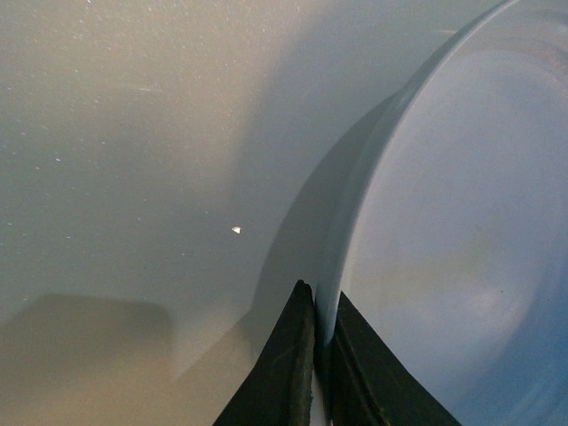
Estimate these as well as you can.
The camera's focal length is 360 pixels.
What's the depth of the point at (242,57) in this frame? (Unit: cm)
about 10.1 centimeters
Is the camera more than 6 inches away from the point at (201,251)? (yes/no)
no
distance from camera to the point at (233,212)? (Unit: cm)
about 10.6 centimeters
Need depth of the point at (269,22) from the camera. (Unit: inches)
about 4.1 inches
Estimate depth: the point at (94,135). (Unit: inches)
about 3.5 inches
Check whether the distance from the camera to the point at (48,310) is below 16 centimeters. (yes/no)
yes
